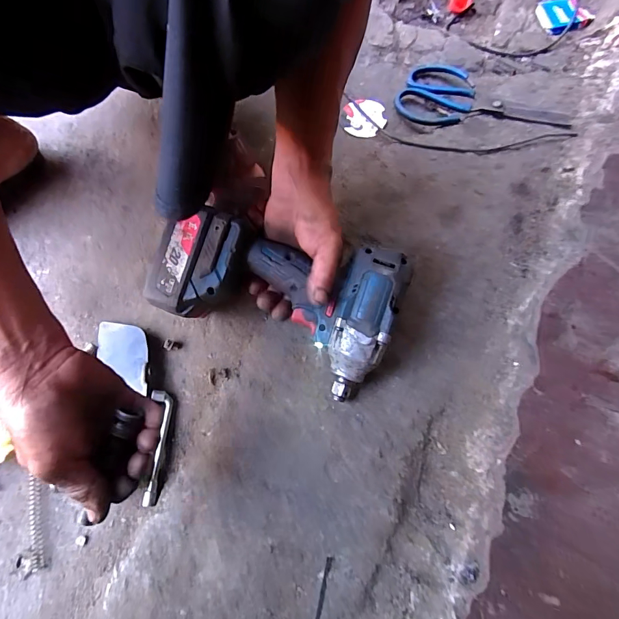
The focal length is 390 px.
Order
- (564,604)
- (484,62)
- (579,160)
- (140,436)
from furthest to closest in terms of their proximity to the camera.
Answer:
(484,62) > (579,160) > (564,604) > (140,436)

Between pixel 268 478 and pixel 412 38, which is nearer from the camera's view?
pixel 268 478

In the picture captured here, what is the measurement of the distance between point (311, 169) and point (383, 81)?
12.35 inches

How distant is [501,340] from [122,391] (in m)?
0.37

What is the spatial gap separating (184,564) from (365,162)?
497 millimetres

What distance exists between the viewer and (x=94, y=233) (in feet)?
1.53

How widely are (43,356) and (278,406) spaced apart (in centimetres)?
21.3

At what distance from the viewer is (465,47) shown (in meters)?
0.61

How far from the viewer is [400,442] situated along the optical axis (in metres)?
0.39

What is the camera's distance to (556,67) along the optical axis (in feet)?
1.98

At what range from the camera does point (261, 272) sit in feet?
1.28

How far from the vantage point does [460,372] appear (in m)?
0.41

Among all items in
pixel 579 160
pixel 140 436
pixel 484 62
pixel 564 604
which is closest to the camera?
pixel 140 436

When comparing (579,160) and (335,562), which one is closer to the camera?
(335,562)

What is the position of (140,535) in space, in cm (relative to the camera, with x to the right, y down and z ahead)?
(-16.1, 21.1, 37.0)

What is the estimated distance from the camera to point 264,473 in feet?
1.23

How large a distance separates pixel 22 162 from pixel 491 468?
23.96 inches

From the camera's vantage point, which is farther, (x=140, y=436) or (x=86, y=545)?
(x=86, y=545)

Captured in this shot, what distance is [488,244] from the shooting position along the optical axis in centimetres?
46.2

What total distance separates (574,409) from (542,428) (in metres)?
0.04

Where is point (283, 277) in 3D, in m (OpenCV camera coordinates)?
(-0.028, -0.033, 0.385)

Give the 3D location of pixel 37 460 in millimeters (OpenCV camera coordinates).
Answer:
(-183, 101, 256)

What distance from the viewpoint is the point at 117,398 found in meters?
0.32
